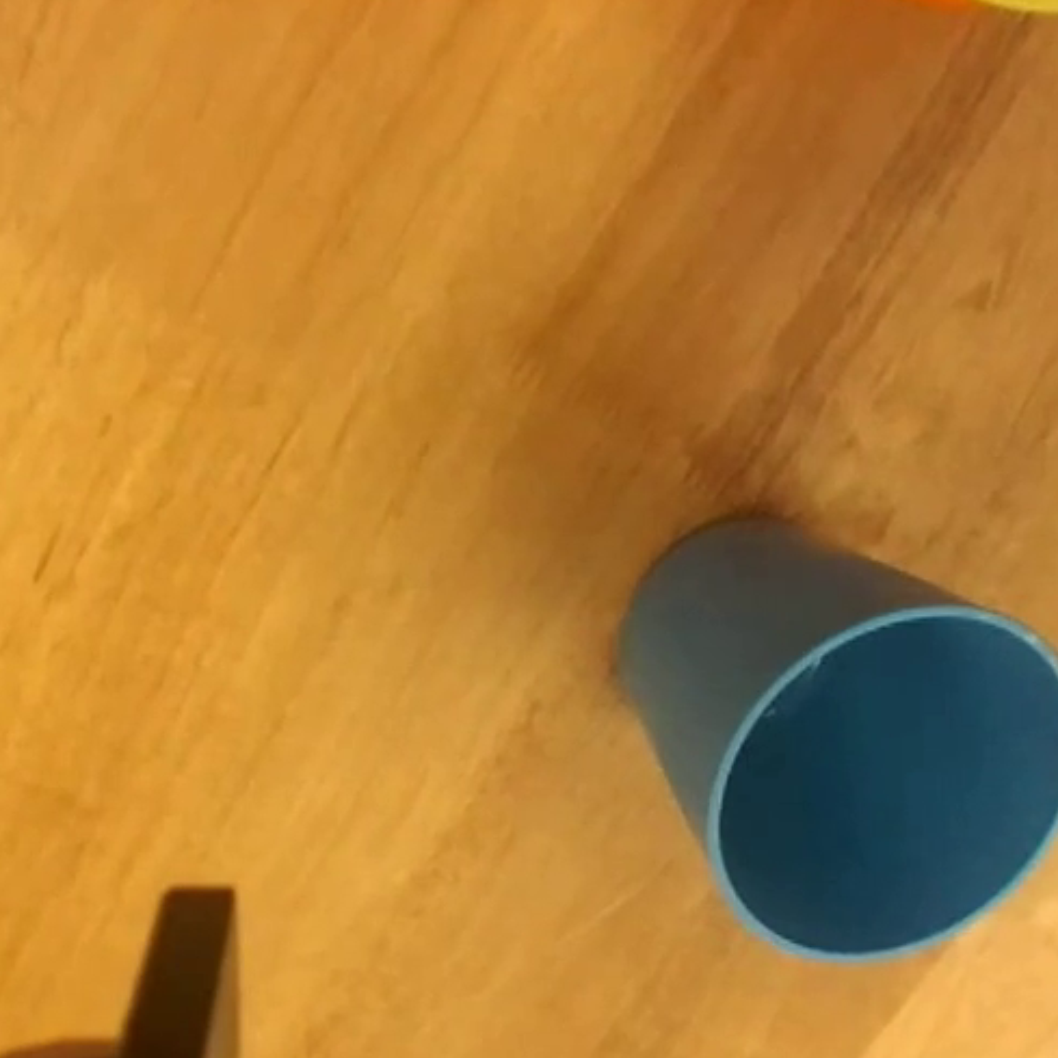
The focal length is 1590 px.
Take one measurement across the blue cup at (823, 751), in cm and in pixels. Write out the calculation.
True size ≈ 9.4 cm
Edges: (621, 663), (1043, 848)
Size in the image = √((1043 - 621)² + (848 - 663)²) = 461 px
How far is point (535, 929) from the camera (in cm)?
40.8
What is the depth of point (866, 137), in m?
0.331
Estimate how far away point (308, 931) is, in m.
0.396
